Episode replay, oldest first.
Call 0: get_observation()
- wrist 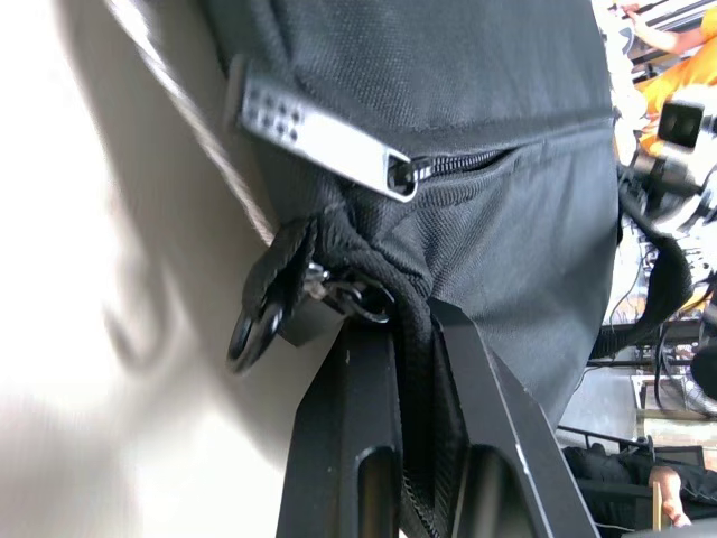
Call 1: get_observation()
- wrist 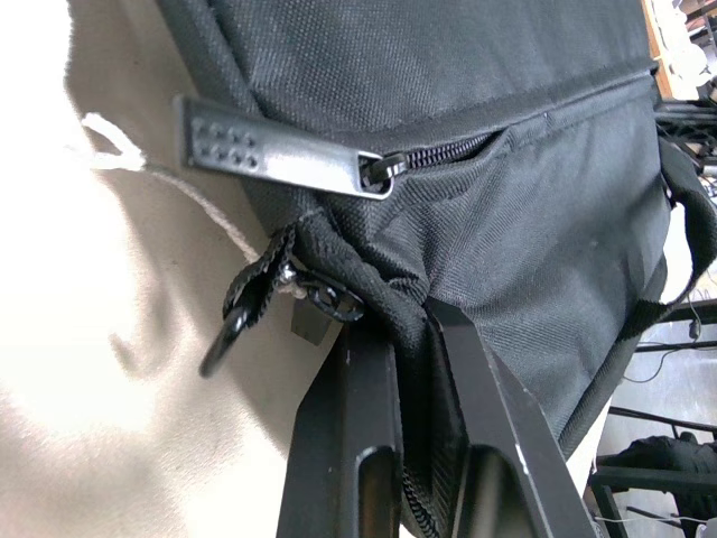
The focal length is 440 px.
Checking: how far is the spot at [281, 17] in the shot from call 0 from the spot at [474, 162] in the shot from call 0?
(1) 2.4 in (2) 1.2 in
(1) 2.4 in
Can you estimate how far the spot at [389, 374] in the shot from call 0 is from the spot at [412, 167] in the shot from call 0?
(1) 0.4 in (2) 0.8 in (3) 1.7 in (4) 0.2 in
(3) 1.7 in
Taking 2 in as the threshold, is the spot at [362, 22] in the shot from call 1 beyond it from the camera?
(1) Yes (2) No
(1) Yes
